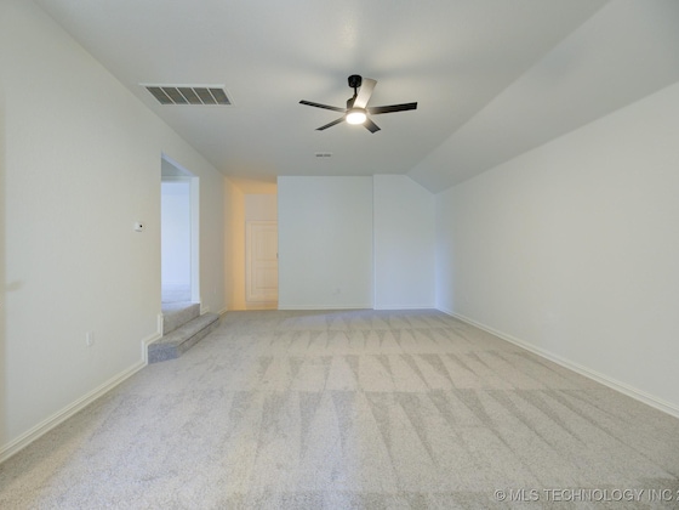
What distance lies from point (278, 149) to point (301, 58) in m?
2.19

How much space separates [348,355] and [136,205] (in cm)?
273

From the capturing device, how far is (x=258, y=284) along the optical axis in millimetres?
7491

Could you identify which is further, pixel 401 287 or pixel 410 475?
pixel 401 287

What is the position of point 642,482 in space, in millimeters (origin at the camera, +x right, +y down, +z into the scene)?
(1515, 1146, 1581)

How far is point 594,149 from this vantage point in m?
2.82

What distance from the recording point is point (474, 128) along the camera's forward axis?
12.0 ft

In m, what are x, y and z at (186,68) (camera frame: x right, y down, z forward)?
(-1.31, -1.58, 2.43)

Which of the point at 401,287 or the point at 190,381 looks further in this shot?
the point at 401,287

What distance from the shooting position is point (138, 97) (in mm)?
2848

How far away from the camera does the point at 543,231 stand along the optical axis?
3.44 meters

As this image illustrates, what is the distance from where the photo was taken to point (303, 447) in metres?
1.76

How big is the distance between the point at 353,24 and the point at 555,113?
2111mm

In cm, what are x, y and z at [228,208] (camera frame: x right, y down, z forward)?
(-237, -99, 612)

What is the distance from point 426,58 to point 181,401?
11.0 feet

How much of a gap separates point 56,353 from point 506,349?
14.1ft

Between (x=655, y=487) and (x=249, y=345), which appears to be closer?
(x=655, y=487)

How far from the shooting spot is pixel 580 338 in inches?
117

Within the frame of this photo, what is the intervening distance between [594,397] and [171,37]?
4229 millimetres

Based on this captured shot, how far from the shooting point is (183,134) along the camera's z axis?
3767mm

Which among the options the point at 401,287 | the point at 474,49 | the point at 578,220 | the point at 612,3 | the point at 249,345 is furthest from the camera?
the point at 401,287

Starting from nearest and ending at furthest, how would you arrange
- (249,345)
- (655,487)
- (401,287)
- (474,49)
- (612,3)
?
(655,487) < (612,3) < (474,49) < (249,345) < (401,287)

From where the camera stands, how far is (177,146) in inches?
148
